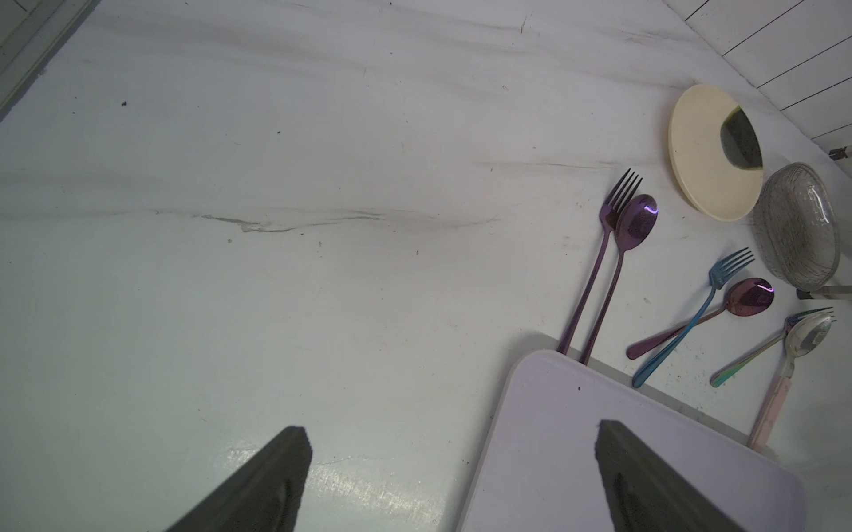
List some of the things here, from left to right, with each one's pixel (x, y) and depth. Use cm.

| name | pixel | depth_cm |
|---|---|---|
| white plastic tray | [538, 471] | 24.9 |
| purple fork | [622, 192] | 31.0 |
| purple spoon | [637, 220] | 29.4 |
| cream plate | [715, 152] | 35.7 |
| blue fork | [725, 268] | 34.8 |
| purple spoon | [752, 296] | 33.8 |

